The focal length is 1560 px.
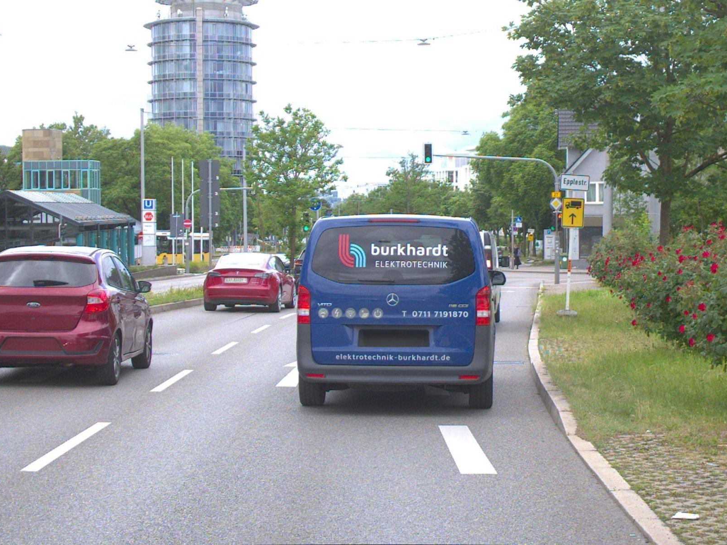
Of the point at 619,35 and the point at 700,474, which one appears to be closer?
the point at 700,474

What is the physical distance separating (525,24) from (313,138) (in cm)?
3483

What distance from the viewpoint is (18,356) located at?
16.0 m

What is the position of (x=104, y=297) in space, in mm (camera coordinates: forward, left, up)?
(16310, 2714, -256)

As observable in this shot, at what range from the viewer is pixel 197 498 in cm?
971

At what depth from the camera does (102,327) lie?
16196 millimetres

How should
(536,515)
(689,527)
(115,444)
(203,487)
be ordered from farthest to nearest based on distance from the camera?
1. (115,444)
2. (203,487)
3. (536,515)
4. (689,527)

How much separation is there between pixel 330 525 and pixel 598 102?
21.7m

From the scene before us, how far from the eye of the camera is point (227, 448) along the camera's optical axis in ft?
39.4

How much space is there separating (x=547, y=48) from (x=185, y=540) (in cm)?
2362

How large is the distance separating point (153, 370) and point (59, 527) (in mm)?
10362

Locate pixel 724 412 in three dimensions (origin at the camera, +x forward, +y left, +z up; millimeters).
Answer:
(13084, -3032, -1172)

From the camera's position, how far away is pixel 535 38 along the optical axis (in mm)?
30640

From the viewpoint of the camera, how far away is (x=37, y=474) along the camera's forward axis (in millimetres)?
10512

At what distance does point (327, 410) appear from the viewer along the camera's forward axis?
14.7 meters

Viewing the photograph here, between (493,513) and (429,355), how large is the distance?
15.8 feet

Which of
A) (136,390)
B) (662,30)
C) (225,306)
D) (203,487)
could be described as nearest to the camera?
(203,487)

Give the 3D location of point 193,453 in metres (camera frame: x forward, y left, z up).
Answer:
(11.75, 1.28, -1.36)

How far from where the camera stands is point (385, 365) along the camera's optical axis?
1395 centimetres

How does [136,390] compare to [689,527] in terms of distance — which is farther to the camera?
[136,390]

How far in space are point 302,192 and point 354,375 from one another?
50.3m

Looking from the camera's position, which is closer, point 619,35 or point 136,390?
point 136,390

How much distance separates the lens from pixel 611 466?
36.1 ft
